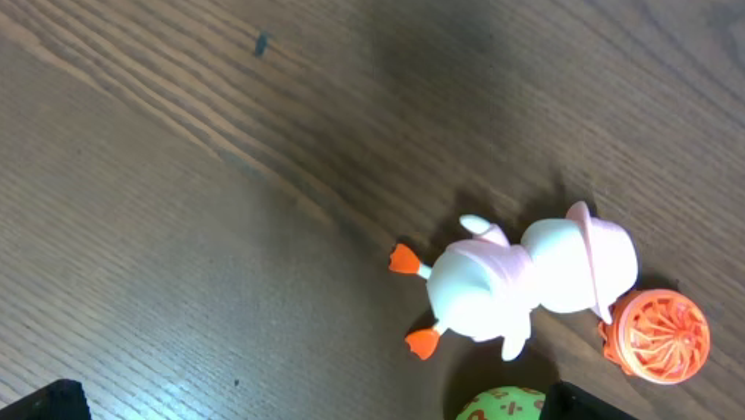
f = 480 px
How far is the orange spoked round toy laterally from where the fingertips are? No need to be exact. Answer in a sentence.
=> The left/right gap between the gripper fingers and the orange spoked round toy measures 19 centimetres right.
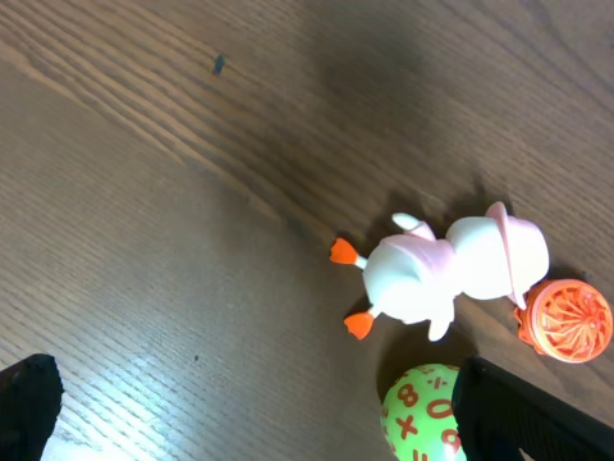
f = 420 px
How far is the orange spoked round toy laterally from where the fingertips are? No need to be exact. Answer in a sentence.
=> The left/right gap between the gripper fingers and the orange spoked round toy measures 20 centimetres right.
